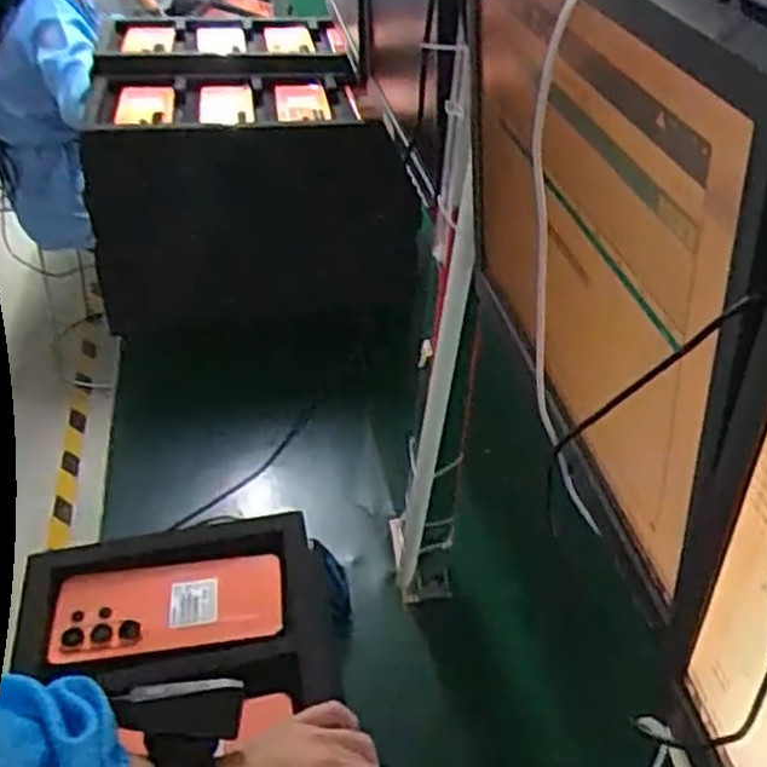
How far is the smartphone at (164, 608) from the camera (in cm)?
65.7
